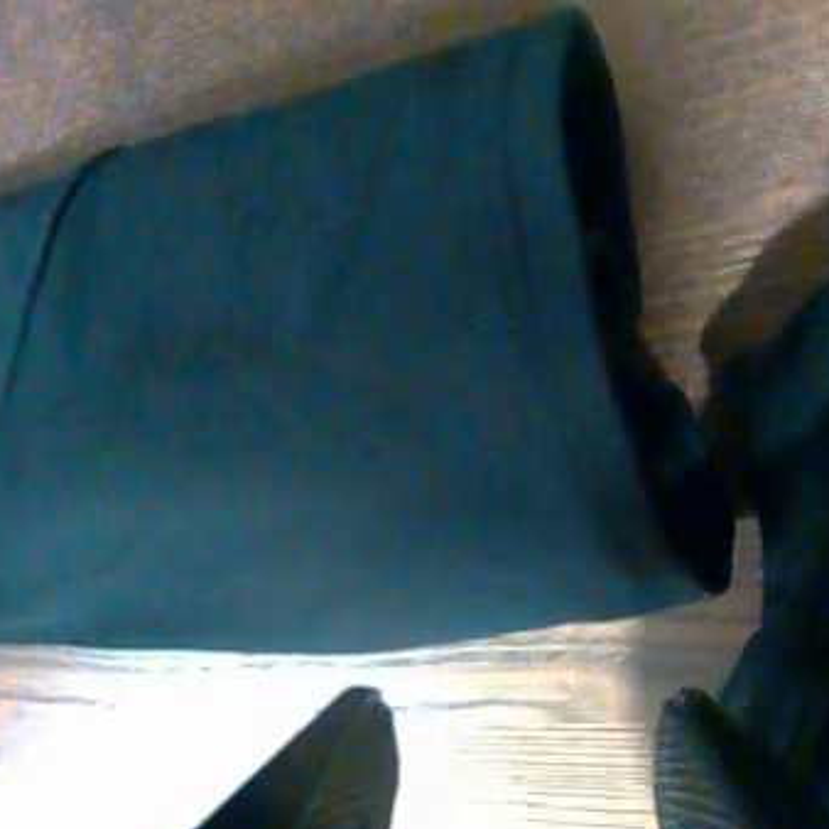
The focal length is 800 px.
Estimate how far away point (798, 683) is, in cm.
9.8
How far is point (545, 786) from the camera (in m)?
0.153
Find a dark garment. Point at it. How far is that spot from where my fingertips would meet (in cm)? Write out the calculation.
Where the fingertips would meet: pixel (518, 730), depth: about 9.5 cm
Dark garment: pixel (236, 401), depth: about 13.0 cm
Ahead = object depth - fingertip depth = 13.0 - 9.5 = 3.5 cm
Right of the fingertips: about -4.6 cm
Down from the fingertips: about -4.1 cm
Total distance = sqrt(ahead^2 + right^2 + down^2) = sqrt(3.5^2 + (-4.6)^2 + (-4.1)^2) = 7.1 cm
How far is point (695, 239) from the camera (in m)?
0.122
